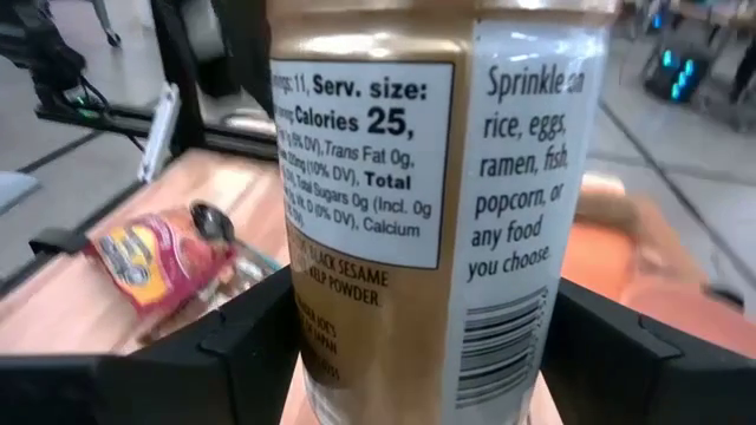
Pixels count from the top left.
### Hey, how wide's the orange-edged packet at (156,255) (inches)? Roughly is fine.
Approx. 4 inches

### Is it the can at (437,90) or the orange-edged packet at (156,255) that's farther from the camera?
The orange-edged packet

